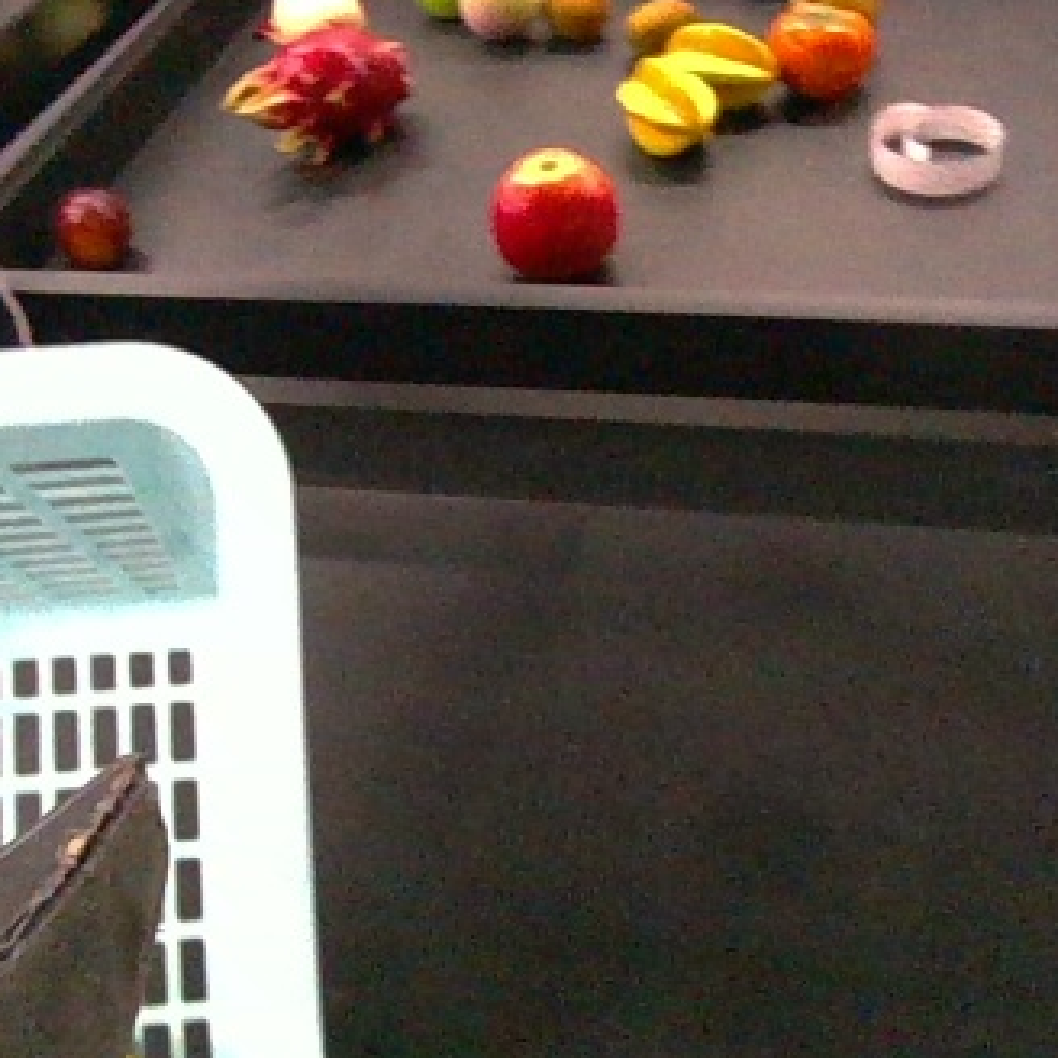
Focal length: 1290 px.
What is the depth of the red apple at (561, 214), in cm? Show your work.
Actual size ≈ 9.1 cm
Endpoints: (491, 214), (617, 214)
Size in the image = 617 − 491 = 126 px
Depth = focal length × actual size ÷ size in the image = 1290 × 9.1 ÷ 126 = 93.2 cm
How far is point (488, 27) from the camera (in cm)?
125.0
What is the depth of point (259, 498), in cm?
30.1
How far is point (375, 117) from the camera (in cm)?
112.6
